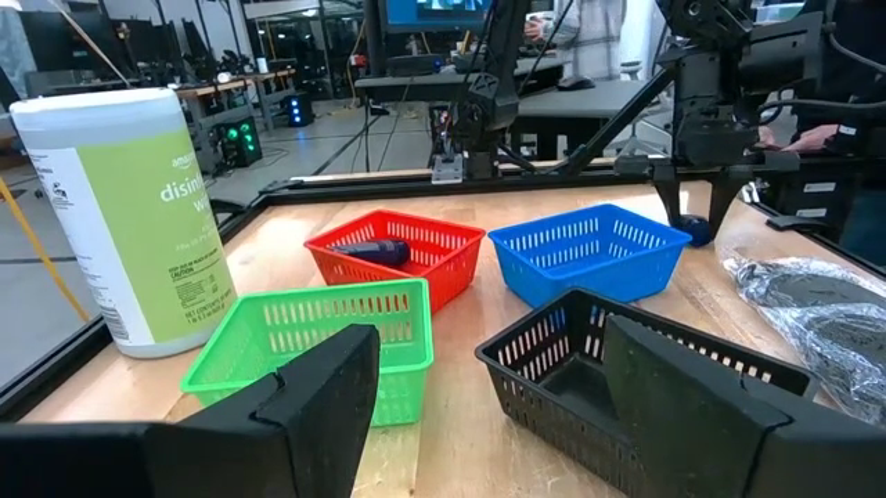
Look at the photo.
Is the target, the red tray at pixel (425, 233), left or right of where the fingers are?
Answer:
left
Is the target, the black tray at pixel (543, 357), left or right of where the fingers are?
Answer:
right
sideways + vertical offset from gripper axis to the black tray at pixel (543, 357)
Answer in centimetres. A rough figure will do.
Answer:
right 6 / down 13
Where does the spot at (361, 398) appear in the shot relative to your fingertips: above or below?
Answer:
below
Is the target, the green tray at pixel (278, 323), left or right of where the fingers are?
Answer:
left
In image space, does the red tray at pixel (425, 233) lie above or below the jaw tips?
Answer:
above
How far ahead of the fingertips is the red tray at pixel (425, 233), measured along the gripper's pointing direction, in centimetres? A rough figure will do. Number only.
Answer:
40
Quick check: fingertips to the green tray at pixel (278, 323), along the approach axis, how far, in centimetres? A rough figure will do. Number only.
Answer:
24
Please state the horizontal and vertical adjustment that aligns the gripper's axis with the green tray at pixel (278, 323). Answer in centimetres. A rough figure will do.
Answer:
left 15 / down 13
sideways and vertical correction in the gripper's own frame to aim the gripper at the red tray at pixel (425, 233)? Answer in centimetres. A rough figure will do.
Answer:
left 4 / down 10
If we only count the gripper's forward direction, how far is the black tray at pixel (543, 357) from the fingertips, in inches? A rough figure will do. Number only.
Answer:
8
